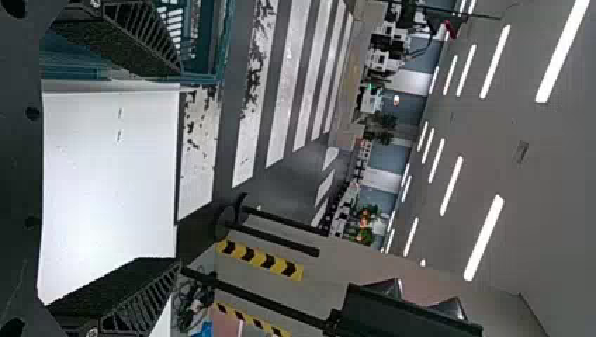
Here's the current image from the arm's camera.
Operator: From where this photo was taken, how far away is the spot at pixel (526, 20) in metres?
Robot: 4.45 metres.
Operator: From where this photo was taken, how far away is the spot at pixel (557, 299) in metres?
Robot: 2.29 metres.
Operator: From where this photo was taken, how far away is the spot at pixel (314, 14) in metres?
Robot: 3.60 metres.
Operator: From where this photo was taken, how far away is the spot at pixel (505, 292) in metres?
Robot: 2.74 metres.
